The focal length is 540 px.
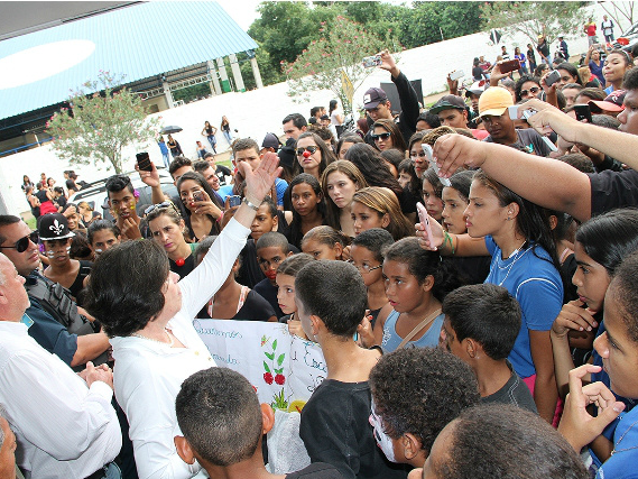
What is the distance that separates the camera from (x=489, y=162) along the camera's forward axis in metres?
2.28

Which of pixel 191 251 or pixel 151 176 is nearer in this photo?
pixel 191 251

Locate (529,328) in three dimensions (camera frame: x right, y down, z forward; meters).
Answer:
(0.99, 0.41, 2.53)

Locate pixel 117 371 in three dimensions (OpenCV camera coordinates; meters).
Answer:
(-0.85, 0.55, 2.24)

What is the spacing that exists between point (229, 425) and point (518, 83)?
7.94 m

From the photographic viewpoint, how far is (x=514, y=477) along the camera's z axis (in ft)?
3.74

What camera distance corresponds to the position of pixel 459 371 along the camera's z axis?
5.89 ft

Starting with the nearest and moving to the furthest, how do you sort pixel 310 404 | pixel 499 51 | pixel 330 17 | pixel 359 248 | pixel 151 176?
pixel 310 404, pixel 359 248, pixel 151 176, pixel 499 51, pixel 330 17

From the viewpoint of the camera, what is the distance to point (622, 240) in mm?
2213

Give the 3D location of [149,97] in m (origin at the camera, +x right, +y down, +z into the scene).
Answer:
(-11.97, -10.06, 37.78)

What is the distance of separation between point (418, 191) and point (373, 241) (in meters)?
1.60

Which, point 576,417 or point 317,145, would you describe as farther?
point 317,145

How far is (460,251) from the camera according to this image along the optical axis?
3395 millimetres

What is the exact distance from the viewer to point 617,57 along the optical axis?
7082 mm

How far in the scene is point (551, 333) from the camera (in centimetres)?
251

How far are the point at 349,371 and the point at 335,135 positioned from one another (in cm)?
847

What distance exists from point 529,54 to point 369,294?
23.8 m

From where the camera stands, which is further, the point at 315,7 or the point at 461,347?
the point at 315,7

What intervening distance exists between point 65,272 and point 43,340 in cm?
198

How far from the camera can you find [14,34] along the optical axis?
625cm

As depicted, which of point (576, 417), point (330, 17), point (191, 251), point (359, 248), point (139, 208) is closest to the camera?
point (576, 417)

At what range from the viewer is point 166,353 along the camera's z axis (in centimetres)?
230

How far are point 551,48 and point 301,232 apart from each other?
98.5 ft
